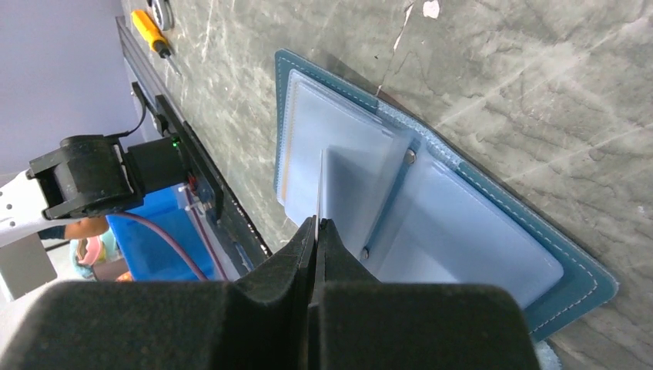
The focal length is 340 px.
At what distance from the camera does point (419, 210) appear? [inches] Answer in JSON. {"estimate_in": 5.6}
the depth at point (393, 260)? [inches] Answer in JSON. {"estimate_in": 6.4}
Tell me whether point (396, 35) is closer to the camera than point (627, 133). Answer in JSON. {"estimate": false}
